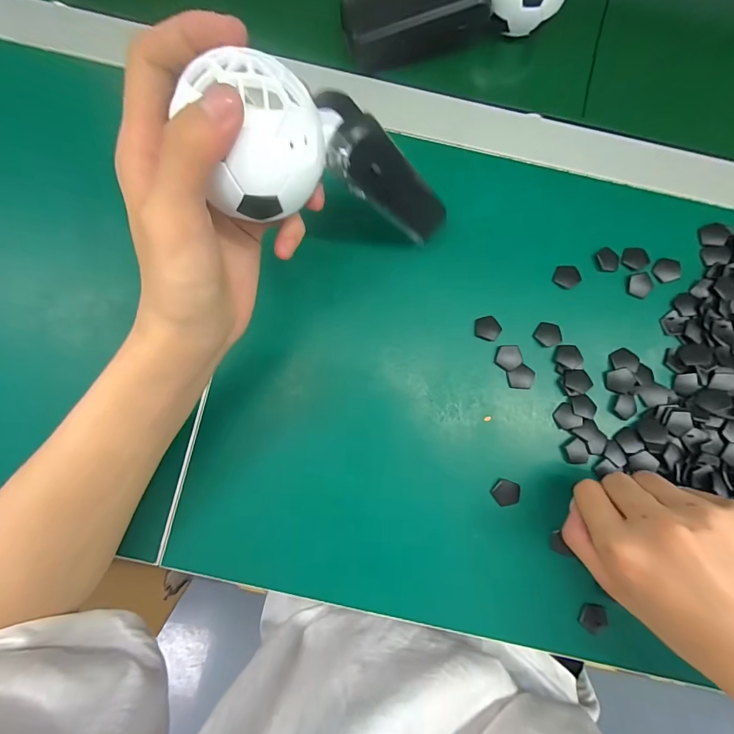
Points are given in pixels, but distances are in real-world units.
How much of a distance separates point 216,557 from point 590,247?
0.355 m

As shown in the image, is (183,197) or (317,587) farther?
(317,587)

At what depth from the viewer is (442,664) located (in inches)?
10.37

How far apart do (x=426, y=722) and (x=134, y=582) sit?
0.509 m

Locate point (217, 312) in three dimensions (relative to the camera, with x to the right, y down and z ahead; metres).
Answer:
(-0.071, -0.026, 0.172)

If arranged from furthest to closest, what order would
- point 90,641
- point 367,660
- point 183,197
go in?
point 367,660
point 90,641
point 183,197

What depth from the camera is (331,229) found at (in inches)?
10.94

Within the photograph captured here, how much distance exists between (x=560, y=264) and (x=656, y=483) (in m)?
0.161

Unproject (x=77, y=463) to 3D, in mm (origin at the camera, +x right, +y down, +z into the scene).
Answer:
(-141, 47, 177)

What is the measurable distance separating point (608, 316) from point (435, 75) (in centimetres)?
25.9

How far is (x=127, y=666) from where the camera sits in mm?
229

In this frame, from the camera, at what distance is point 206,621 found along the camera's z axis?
954 millimetres

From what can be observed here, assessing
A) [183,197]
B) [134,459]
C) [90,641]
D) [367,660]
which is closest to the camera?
[183,197]

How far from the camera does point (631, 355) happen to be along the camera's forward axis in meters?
0.269

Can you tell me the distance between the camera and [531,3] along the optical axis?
0.272 m

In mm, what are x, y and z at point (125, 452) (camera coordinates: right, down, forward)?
(-124, 44, 187)

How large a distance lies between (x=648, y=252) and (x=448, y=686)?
0.349 m

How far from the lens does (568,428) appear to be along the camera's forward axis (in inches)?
10.31

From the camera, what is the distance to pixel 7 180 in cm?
57.4

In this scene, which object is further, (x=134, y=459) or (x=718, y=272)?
(x=718, y=272)

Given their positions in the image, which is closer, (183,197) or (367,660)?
(183,197)

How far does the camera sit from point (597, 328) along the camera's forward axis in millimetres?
273

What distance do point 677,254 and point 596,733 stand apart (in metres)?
0.371
